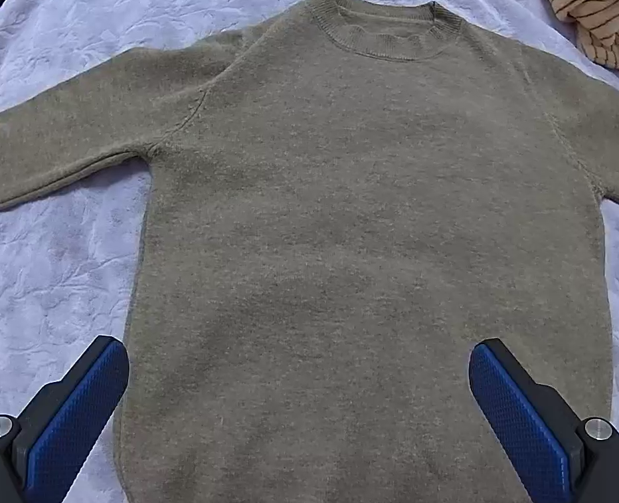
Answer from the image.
Q: What depth does the camera see the brown knit sweater at (359, 206) at? A rough figure will do. Say it as you would aloud.
A: Thirty-two centimetres
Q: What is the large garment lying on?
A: The garment is lying on a pale, soft-looking fabric with a bluish-white tint.
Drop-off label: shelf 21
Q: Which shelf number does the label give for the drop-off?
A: The label gives shelf 21 for the drop-off.
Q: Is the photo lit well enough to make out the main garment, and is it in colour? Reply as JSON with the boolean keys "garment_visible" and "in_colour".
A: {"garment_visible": true, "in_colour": true}
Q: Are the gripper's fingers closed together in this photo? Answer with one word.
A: No
